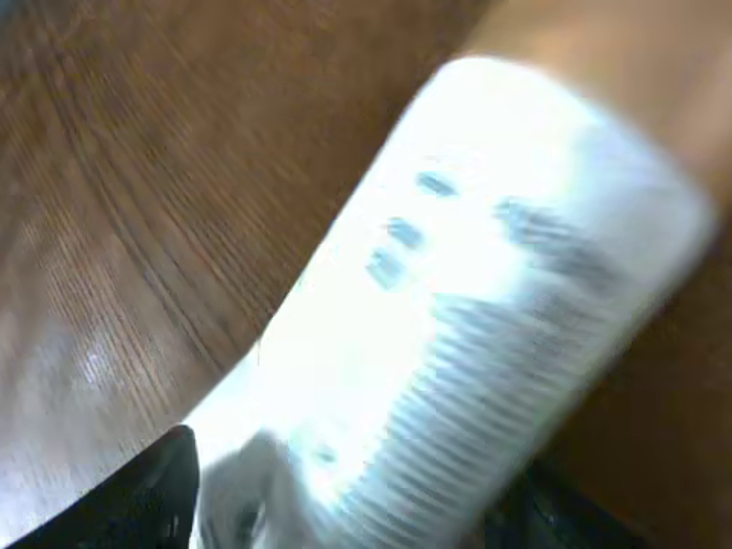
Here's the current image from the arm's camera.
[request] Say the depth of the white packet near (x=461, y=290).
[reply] About 6.5 cm.
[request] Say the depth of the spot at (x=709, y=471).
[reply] About 9.1 cm.
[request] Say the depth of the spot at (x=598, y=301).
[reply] About 6.3 cm.
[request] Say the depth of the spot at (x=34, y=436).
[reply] About 15.7 cm.
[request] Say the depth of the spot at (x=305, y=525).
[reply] About 7.4 cm.
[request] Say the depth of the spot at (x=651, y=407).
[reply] About 9.7 cm.
